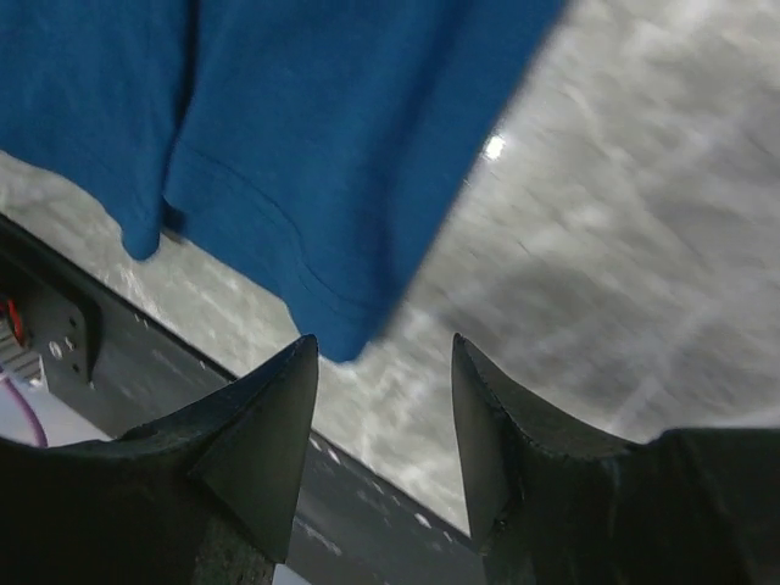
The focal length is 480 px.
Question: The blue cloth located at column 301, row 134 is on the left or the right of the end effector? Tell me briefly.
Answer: Left, I think.

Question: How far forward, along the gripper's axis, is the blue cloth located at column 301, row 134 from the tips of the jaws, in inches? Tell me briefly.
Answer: About 2.4 inches along the axis.

